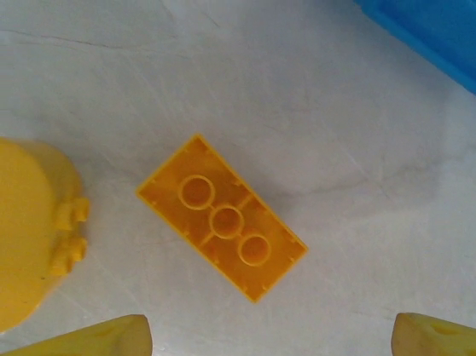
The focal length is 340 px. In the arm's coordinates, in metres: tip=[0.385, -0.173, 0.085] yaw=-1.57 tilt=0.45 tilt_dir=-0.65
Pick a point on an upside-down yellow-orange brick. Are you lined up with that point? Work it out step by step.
Upside-down yellow-orange brick: at (222, 216)
Where the gripper would land: (240, 284)
Gap right in the image ≈ -0.007 m
Gap up in the image ≈ 0.027 m
Image right, in the arm's axes = (cos(yaw), sin(yaw)) = (cos(-1.57), sin(-1.57)) = (0.001, -1.000)
Image up, in the arm's axes = (-sin(yaw), cos(yaw)) = (1.000, 0.001)
Move = gap right × image right + gap up × image up = -0.007 × (0.001, -1.000) + 0.027 × (1.000, 0.001) = (0.027, 0.007) m
Target = tip + move = (0.385, -0.173) + (0.027, 0.007) = (0.412, -0.166) m
Distance to move = √(0.027² + 0.007²) = 0.028 m
Lined up (within 0.02 m)? 0.028 ≥ 0.02, so no
